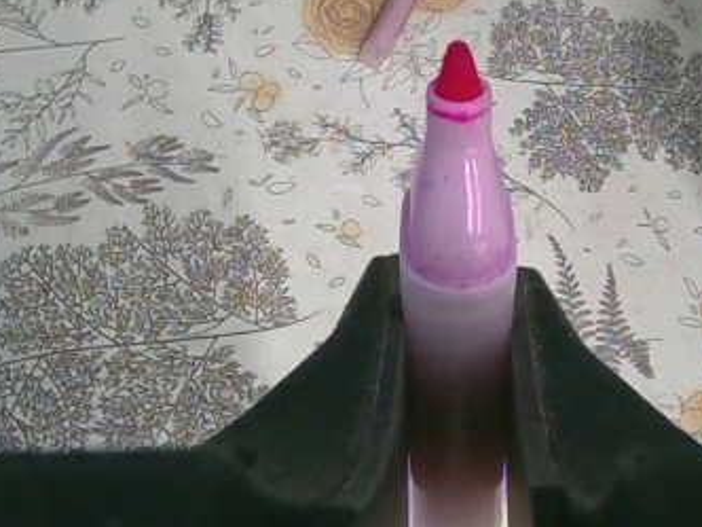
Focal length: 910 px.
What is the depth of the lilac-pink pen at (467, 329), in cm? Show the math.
Real size ≈ 1.3 cm
Edges: (407, 329), (510, 329)
Apparent size = 510 - 407 = 103 px
Depth = focal length · real size / apparent size = 910 · 1.3 / 103 = 11.5 cm
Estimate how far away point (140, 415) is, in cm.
32.7
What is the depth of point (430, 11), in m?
0.39
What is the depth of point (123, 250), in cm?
34.0
